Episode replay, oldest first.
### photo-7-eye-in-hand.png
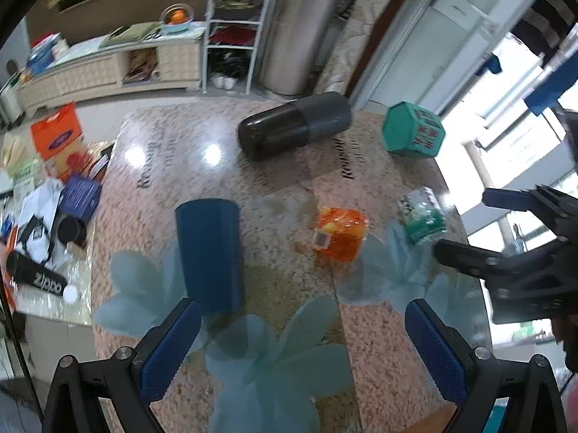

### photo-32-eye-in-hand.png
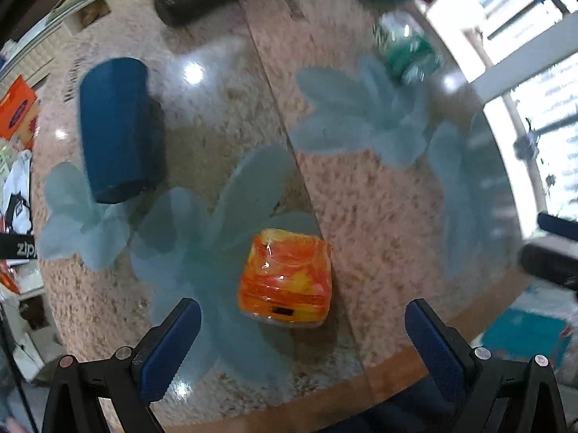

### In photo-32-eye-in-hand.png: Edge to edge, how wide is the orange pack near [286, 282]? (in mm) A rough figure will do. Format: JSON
{"value_mm": 57}

